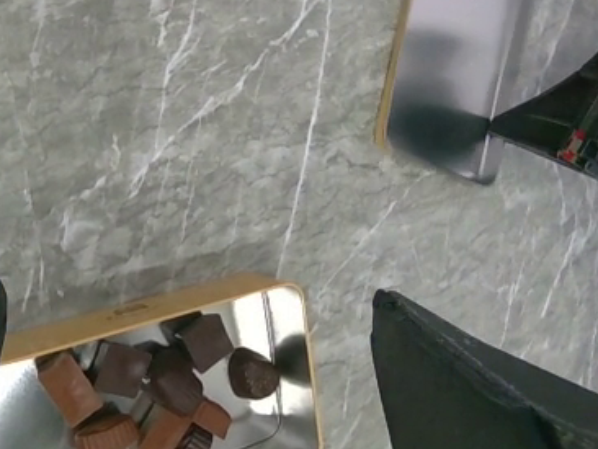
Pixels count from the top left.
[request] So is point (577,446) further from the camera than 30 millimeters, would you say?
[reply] Yes.
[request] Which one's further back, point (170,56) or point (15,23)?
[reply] point (170,56)
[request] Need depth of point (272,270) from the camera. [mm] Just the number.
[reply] 421
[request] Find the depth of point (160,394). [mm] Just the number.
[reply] 348
